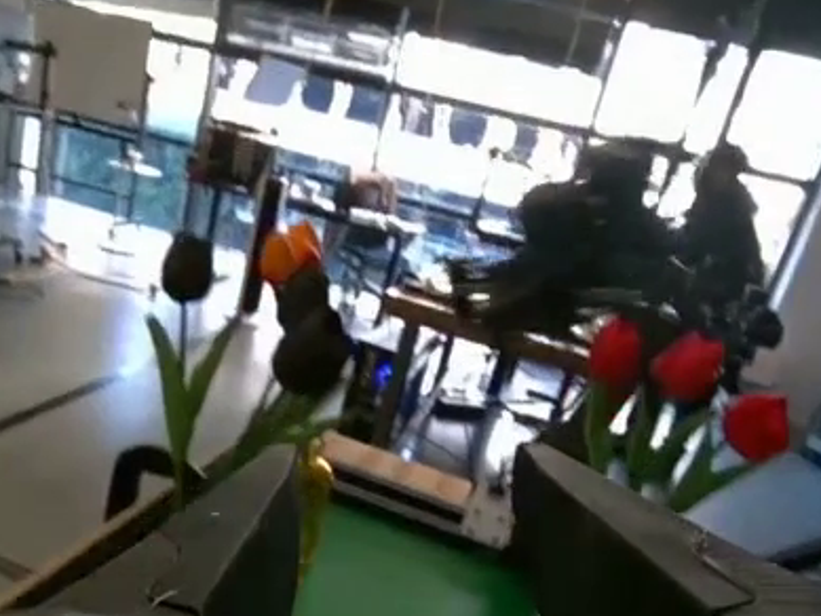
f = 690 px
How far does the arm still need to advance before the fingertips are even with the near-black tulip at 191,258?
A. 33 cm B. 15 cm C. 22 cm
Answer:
A
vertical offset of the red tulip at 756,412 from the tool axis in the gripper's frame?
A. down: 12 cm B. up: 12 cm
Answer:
A
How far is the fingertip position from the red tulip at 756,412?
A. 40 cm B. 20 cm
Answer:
A
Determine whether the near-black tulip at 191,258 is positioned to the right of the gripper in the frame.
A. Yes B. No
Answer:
B
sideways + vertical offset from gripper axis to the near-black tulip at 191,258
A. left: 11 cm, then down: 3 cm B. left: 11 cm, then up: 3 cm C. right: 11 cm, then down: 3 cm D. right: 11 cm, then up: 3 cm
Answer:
A
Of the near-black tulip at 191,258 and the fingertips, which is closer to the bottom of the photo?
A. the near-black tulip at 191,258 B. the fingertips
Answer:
B
